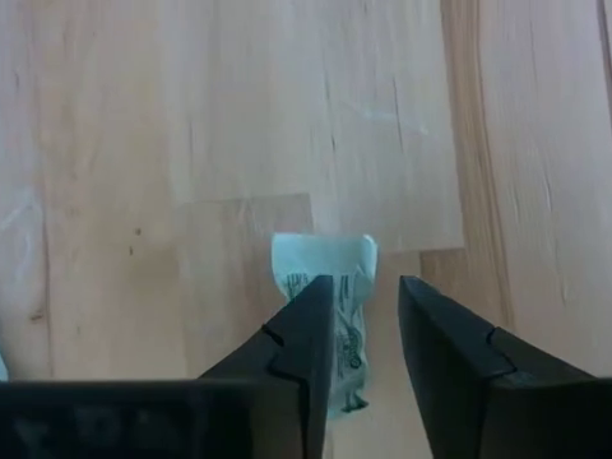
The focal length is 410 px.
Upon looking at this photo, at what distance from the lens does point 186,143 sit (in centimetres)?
13.1

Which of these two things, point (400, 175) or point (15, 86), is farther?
point (15, 86)

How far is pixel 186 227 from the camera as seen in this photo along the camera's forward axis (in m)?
0.131

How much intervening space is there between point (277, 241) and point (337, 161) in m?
0.030

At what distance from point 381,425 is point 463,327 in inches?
2.36

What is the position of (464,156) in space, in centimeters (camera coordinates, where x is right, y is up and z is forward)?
(4.6, 2.1, 11.6)

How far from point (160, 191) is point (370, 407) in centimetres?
9.1

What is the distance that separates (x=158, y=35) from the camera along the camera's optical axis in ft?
0.439

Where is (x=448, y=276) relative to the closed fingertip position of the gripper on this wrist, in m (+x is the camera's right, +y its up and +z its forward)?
(0.023, 0.005, 0.008)

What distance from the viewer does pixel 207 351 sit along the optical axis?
0.422 feet

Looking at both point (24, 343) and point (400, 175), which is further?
point (24, 343)

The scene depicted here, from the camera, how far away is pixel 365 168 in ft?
0.398

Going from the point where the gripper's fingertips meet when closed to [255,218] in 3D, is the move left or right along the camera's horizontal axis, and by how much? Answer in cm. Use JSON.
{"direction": "left", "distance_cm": 3.3}

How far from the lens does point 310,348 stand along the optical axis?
0.068 metres

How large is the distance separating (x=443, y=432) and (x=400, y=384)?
0.140ft

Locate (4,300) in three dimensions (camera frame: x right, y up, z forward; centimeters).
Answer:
(-9.8, -2.3, 14.2)

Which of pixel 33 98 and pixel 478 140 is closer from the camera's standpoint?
pixel 478 140

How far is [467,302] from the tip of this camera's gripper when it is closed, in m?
0.029

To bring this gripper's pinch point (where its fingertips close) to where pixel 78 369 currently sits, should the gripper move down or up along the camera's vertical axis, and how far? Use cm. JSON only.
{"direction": "down", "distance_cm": 2.6}

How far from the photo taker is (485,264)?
11.4cm

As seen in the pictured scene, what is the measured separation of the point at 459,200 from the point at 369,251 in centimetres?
3.0

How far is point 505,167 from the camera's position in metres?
0.114

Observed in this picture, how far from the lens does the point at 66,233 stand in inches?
5.44

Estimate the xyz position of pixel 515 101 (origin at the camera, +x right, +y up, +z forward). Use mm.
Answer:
(60, 37, 114)

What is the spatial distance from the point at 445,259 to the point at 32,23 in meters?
0.153
